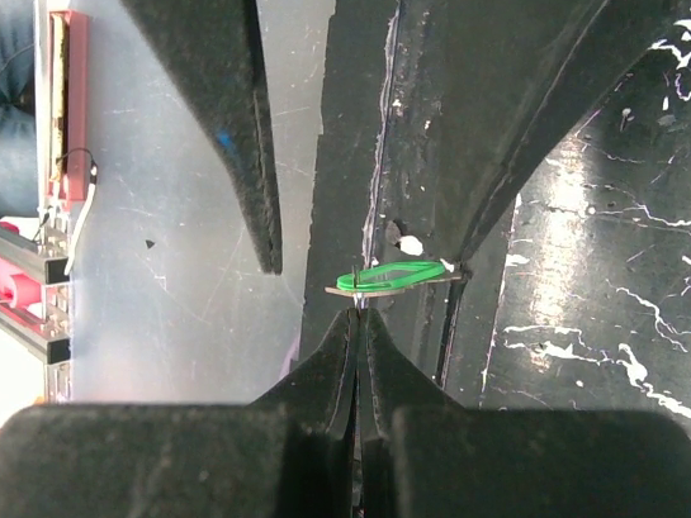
**which is deeper point column 189, row 469 or point column 216, row 190**
Point column 216, row 190, it's more distant.

**Identify the one closer to the camera: point column 422, row 71 or point column 591, row 170.**
The nearer one is point column 591, row 170.

**With point column 434, row 419 as zero, what's the depth of point column 405, row 189?**
Depth difference is 295 millimeters.

**What's the distance to point column 519, row 345 from the camera position?**
I'd say 291 millimeters.

**Next, the distance between point column 189, row 469 and point column 434, row 419.**
Around 16 millimeters.

**Please give distance of point column 216, row 190 from point column 591, row 170.**
306 millimeters

